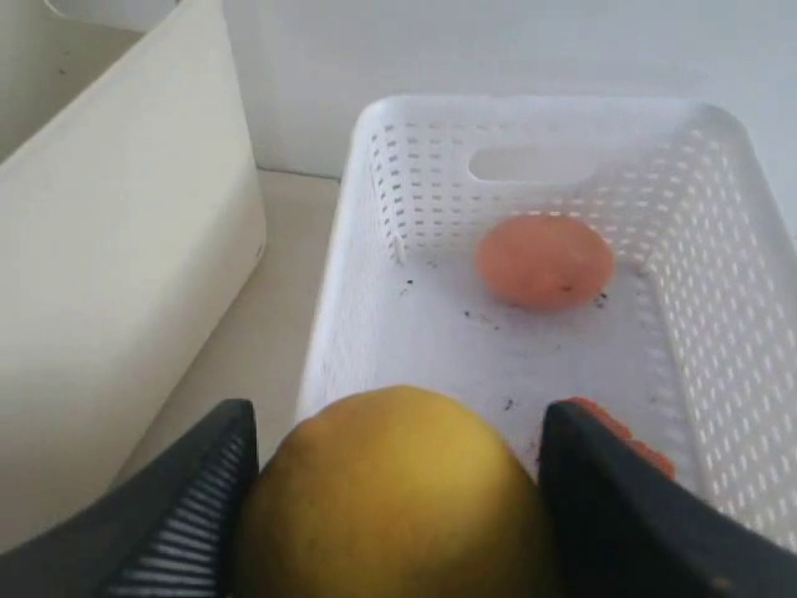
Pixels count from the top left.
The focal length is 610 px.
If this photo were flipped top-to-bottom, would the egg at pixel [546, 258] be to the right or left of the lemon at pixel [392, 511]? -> Right.
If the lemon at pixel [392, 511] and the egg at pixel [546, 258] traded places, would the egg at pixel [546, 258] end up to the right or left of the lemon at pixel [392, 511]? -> Left.
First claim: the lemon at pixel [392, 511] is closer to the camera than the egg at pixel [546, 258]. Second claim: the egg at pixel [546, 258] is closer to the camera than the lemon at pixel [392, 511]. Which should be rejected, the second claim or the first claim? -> The second claim.
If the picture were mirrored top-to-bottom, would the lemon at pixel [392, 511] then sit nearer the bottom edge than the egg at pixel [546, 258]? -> No.
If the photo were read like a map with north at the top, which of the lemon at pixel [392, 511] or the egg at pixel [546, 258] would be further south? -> The lemon.
